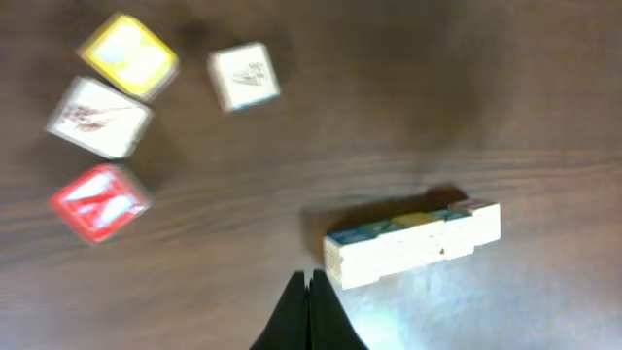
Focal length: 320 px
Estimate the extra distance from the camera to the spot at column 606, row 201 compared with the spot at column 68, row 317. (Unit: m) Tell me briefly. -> 0.190 m, approximately.
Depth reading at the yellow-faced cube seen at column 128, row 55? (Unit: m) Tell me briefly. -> 0.157 m from the camera.
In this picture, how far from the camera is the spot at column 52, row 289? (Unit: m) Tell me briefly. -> 0.180 m from the camera.
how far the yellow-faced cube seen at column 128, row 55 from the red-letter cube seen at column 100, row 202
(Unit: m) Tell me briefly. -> That's roughly 0.075 m.
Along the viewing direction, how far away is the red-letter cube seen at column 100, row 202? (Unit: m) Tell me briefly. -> Its depth is about 0.158 m.
